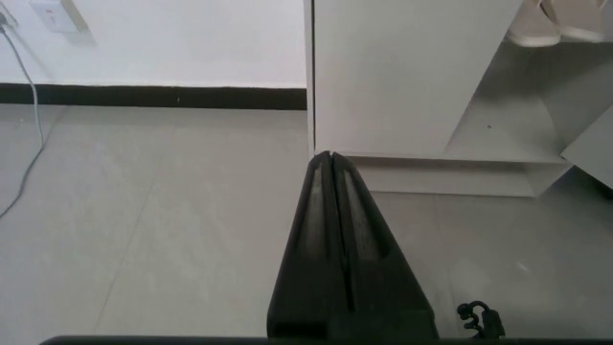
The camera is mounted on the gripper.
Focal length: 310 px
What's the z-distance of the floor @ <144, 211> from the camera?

Maybe 64.5 cm.

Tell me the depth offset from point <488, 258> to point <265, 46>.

by 8.7 cm

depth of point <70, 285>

Roughly 56.7 cm from the viewpoint.

